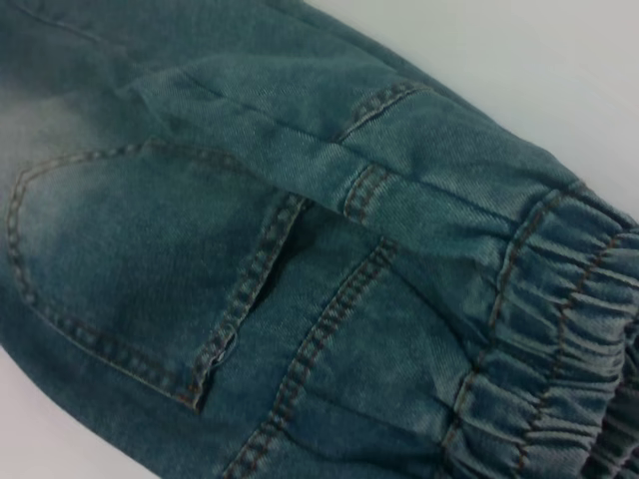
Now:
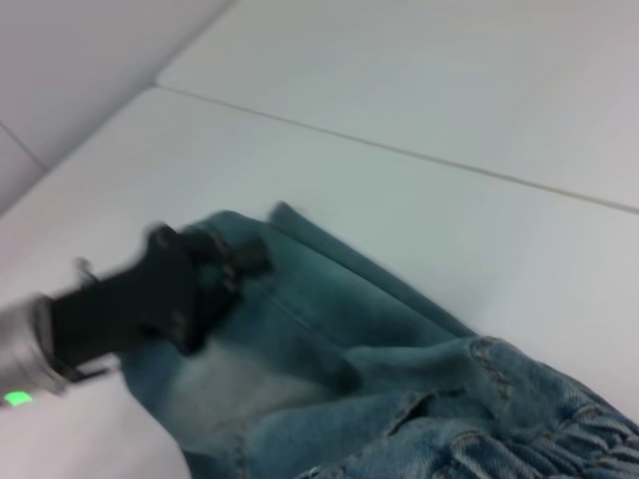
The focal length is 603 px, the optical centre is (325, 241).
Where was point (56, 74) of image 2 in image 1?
out of view
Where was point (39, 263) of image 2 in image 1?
out of view
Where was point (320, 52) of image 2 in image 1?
out of view
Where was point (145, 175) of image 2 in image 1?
out of view
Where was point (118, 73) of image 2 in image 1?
out of view
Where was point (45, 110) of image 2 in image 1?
out of view
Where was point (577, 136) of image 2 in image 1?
out of view
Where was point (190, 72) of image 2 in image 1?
out of view
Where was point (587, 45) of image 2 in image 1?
out of view
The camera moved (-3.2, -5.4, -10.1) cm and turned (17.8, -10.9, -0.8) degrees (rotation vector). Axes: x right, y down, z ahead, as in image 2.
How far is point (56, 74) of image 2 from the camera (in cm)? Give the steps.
Match in image 1: out of view, so can't triangulate
Depth ≈ 80.7 cm
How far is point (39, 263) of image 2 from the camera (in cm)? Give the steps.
Match in image 1: out of view, so can't triangulate
Depth ≈ 69.6 cm
